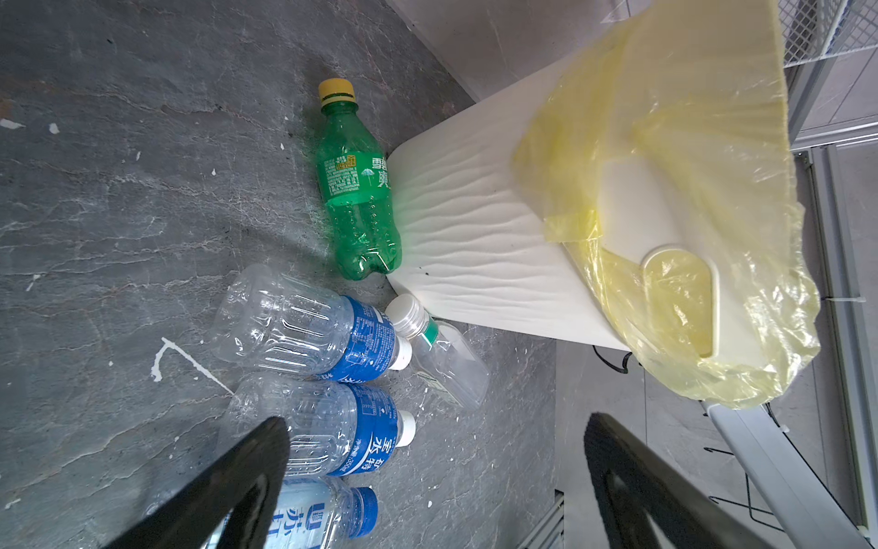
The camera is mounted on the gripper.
Answer with one object name: which is farther from the gripper's fingertips, the blue label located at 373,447 or the yellow cap located at 336,90?
the yellow cap
Must the gripper travel right to line up horizontally with the green bottle, which stays where it is? Write 1 for yes and 0 for no.
0
To get the green bottle onto the blue label, is the required image direction down or up?
down
